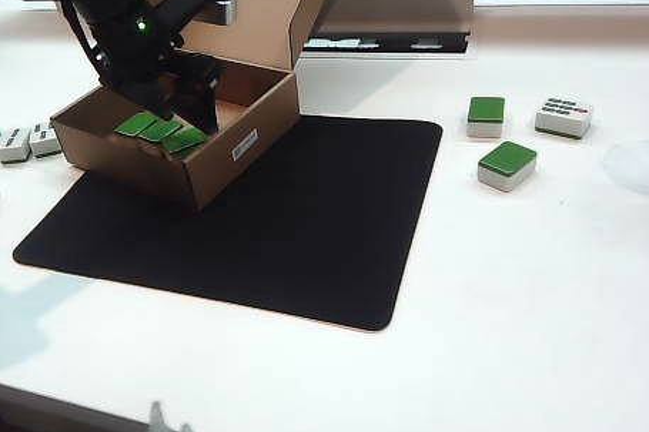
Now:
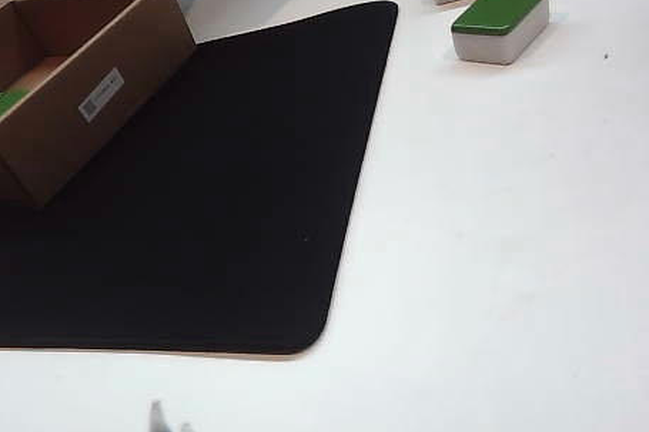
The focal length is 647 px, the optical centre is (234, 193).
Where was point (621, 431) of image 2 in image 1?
[530, 389]
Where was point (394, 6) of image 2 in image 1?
[440, 129]
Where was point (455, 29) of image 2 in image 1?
[481, 164]
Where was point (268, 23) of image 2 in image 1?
[351, 113]
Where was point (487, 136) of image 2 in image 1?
[488, 234]
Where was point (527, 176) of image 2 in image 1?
[507, 262]
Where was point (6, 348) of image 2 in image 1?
[191, 296]
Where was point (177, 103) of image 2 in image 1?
[288, 158]
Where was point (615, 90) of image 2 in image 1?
[562, 225]
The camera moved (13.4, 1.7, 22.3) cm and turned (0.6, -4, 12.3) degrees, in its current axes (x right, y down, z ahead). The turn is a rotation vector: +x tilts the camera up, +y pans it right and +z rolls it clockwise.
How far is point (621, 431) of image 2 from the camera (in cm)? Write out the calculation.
Same point in image 1: (530, 389)
Lens distortion: small
Without the rotation = (530, 389) rotated by (-0.6, 4, -12.3) degrees = (625, 329)
Shift in y = 329 - 431 = -102 px
Pixels from centre = 329 - 193 = 136 px
Depth = (focal length * move down - pixels from centre * move ahead) / shift = (647 * 1.7 - 136 * 22.3) / (-102) = (1099.9 - 3032.8) / (-102) = -1932.9 / (-102) = 18.9 cm
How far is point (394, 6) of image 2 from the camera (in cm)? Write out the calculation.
Same point in image 1: (440, 129)
Lens distortion: small
Without the rotation = (440, 129) rotated by (-0.6, 4, -12.3) degrees = (472, 86)
Shift in y = 86 - 6 = 80 px
Pixels from centre = 86 - 193 = -107 px
Depth = (focal length * move down - pixels from centre * move ahead) / shift = (647 * 1.7 - (-107) * 22.3) / 80 = (1099.9 - (-2386.1)) / 80 = 3486 / 80 = 43.6 cm
